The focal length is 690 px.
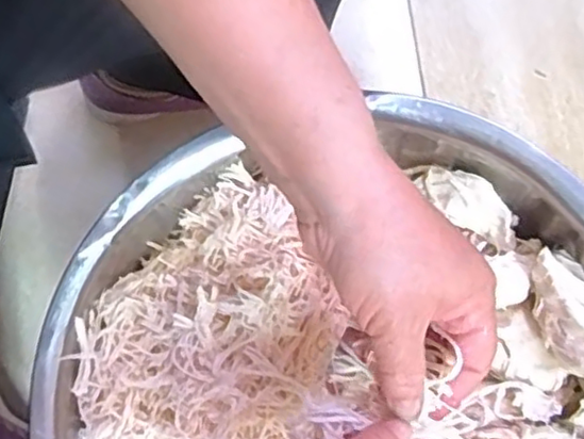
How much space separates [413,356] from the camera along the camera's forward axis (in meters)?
0.293

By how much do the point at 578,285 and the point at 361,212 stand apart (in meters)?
0.160

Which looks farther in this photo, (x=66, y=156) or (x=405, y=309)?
(x=66, y=156)

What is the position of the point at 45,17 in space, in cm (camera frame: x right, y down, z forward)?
(-13.8, -11.3, 38.4)

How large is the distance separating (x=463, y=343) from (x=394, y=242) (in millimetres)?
67

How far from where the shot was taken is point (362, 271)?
0.925 feet

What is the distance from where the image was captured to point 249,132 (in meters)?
0.295

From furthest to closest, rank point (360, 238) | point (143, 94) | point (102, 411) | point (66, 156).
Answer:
point (66, 156), point (143, 94), point (102, 411), point (360, 238)

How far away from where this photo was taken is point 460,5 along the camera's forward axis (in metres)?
0.750

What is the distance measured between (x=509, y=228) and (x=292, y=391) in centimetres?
15.5

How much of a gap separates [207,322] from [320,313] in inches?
2.56

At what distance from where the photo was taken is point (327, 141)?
0.901ft

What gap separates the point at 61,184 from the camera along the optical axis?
0.701 m

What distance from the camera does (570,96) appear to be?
0.730 metres

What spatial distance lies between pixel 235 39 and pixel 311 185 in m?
0.066

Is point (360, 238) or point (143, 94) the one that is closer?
point (360, 238)

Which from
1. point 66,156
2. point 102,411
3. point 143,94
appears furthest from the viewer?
point 66,156

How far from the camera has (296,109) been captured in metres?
0.275

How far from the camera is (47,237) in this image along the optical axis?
0.697 meters

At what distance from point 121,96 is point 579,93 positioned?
47.0 centimetres

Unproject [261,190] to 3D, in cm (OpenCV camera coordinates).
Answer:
(-1.8, -1.7, 41.0)

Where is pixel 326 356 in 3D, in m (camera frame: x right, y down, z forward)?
(0.019, 0.076, 0.386)

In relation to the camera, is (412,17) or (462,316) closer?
(462,316)
